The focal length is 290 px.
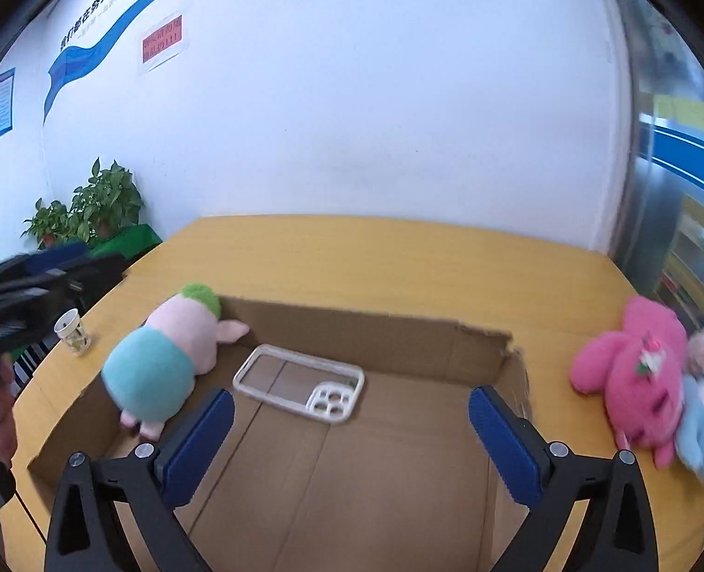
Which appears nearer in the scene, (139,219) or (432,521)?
(432,521)

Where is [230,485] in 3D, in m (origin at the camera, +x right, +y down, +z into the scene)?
(-0.115, 0.184, 0.200)

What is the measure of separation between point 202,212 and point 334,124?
0.56m

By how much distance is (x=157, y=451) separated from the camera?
0.06 metres

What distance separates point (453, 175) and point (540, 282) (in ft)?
1.11

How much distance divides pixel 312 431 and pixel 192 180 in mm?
928

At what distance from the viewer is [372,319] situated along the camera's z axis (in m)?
0.29

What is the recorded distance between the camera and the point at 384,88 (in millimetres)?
564

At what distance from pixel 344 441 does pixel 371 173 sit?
0.64 metres

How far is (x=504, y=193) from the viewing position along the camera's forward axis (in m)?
0.63

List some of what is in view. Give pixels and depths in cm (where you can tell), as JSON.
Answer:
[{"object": "shallow cardboard box", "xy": [350, 321], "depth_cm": 29.8}, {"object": "light blue plush", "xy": [702, 428]}, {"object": "paper cup", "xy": [73, 331]}, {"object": "pink plush", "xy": [637, 381]}, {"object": "white phone case", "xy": [299, 381], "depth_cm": 30.7}]

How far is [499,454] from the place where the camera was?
0.07 metres

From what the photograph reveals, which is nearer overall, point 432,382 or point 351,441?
point 351,441

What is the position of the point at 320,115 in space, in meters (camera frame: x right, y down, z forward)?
(-0.079, -0.441, 0.639)

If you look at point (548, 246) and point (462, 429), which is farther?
point (548, 246)

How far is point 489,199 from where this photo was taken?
64.9 centimetres

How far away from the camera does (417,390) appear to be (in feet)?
0.95

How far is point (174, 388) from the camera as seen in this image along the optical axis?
23.3 centimetres
